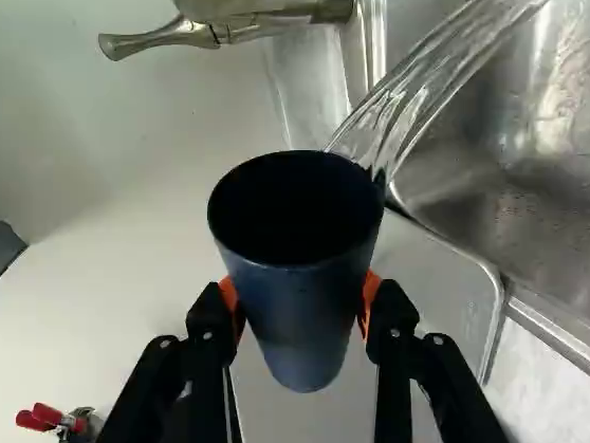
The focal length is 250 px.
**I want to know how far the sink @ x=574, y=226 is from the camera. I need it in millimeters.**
239 mm.

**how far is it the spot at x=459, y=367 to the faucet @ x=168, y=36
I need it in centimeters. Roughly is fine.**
35 cm.

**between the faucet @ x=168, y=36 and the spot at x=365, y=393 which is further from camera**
The spot at x=365, y=393.

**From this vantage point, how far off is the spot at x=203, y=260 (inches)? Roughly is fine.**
20 in.

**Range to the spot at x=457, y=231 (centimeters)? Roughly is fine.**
29 cm.

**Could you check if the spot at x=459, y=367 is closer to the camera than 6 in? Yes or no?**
Yes.

